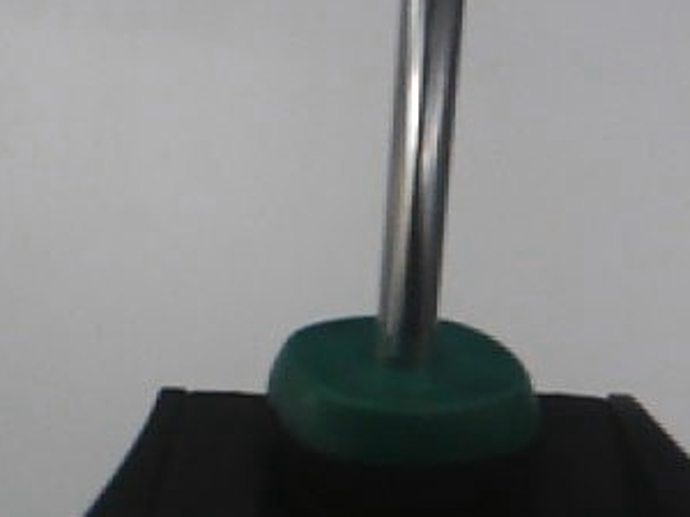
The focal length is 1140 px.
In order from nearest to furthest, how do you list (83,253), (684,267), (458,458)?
(458,458) < (684,267) < (83,253)

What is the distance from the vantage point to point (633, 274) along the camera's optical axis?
1.344 ft

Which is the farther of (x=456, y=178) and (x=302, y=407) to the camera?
(x=456, y=178)

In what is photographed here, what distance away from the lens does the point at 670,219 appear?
1.360 feet

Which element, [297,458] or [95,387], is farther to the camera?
[95,387]

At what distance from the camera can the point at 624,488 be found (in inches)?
3.61

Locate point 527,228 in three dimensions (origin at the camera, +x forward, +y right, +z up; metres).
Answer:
(0.420, 0.068, 0.011)

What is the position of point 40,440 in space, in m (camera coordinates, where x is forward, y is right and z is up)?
(0.414, -0.107, -0.063)

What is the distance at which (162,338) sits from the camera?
42.3cm

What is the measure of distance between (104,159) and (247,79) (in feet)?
0.211

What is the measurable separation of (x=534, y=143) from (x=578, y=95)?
0.027 m

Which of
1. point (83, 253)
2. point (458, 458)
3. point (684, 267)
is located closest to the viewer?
point (458, 458)

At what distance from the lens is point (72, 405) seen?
0.418m

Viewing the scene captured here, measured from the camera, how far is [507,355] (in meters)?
0.104

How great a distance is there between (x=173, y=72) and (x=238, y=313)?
0.108m

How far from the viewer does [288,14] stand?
0.465 metres

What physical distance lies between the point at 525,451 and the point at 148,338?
340 millimetres

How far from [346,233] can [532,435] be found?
334 millimetres

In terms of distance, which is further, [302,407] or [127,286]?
[127,286]

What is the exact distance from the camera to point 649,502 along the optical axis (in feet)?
0.291

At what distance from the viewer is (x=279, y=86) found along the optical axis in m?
0.454

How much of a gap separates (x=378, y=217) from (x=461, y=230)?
0.036 metres

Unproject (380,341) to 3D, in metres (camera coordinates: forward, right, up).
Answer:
(0.099, 0.003, -0.007)
